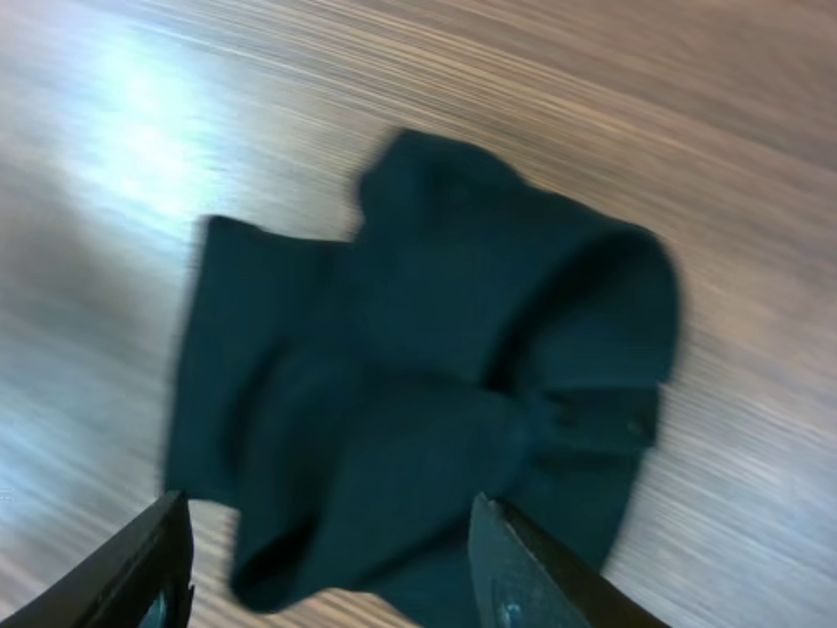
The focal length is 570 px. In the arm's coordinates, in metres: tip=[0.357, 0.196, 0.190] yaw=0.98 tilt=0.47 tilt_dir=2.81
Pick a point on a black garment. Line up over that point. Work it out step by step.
Black garment: pixel (424, 365)
Where the gripper would land: (393, 392)
Offset right in the image ~ 0.016 m
Offset up in the image ~ 0.014 m
Image right, in the arm's axes = (cos(yaw), sin(yaw)) = (cos(0.98), sin(0.98)) = (0.557, 0.830)
Image up, in the arm's axes = (-sin(yaw), cos(yaw)) = (-0.830, 0.557)
Move = offset right * image right + offset up * image up = 0.016 * (0.557, 0.830) + 0.014 * (-0.830, 0.557) = (-0.003, 0.021) m
Target = tip + move = (0.357, 0.196) + (-0.003, 0.021) = (0.354, 0.217) m
Distance to move = sqrt((-0.003)**2 + 0.021**2) = 0.021 m
Already lined up (within 0.02 m)? 0.021 >= 0.02, so no
